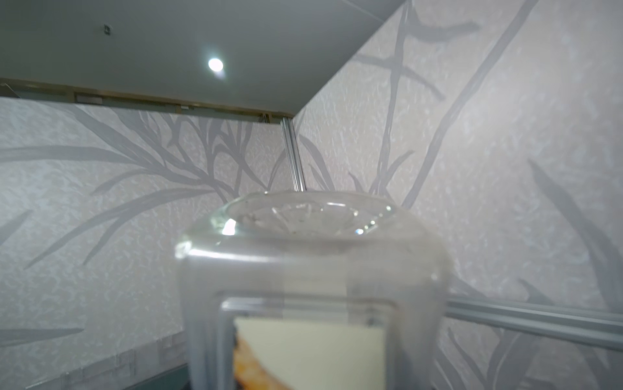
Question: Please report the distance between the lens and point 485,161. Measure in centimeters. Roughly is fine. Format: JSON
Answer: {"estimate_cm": 36}

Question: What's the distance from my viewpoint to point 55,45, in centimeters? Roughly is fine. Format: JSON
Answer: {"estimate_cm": 147}

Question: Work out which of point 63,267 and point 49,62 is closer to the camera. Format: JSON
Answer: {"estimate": "point 63,267"}

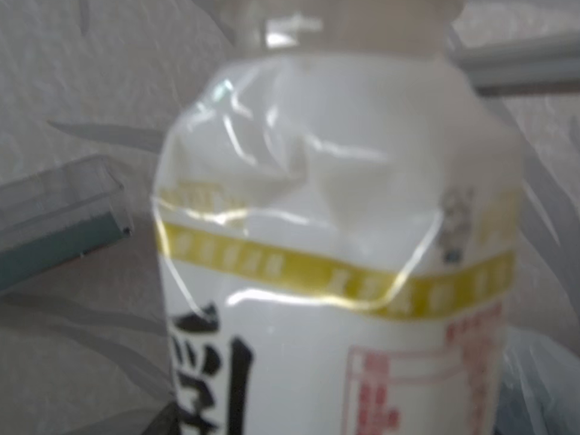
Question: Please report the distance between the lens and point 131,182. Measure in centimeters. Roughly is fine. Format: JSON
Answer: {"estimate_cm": 55}

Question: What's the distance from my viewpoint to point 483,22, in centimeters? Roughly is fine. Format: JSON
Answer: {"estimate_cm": 36}

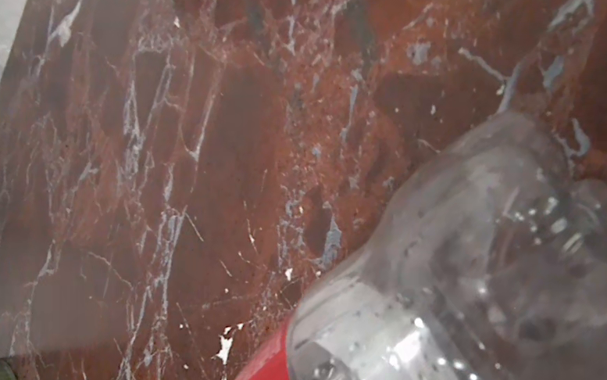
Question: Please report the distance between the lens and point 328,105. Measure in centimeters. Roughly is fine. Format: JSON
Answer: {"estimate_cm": 21}

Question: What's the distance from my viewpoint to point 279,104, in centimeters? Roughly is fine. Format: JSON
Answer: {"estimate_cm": 23}

